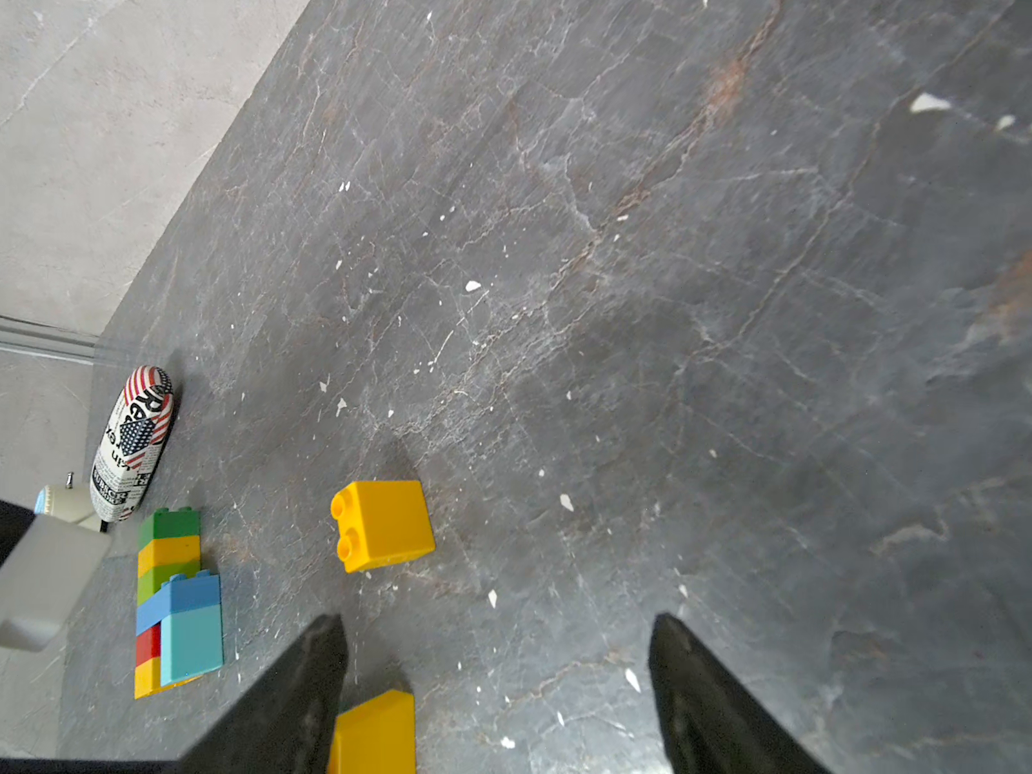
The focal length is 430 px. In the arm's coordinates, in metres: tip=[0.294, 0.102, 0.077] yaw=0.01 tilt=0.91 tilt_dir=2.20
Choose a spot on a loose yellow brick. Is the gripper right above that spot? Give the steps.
Loose yellow brick: at (386, 527)
Where the gripper would land: (624, 585)
Gap right in the image: about -0.094 m
Gap up in the image: about 0.016 m
Image right, in the arm's axes = (cos(yaw), sin(yaw)) = (cos(0.01), sin(0.01)) = (1.000, 0.010)
Image up, in the arm's axes = (-sin(yaw), cos(yaw)) = (-0.010, 1.000)
Move = gap right * image right + gap up * image up = -0.094 * (1.000, 0.010) + 0.016 * (-0.010, 1.000) = (-0.094, 0.015) m
New position = tip + move = (0.294, 0.102) + (-0.094, 0.015) = (0.200, 0.117) m
Length of the move = sqrt((-0.094)^2 + 0.015^2) = 0.095 m
Lined up (within 0.02 m)? 0.095 >= 0.02, so no
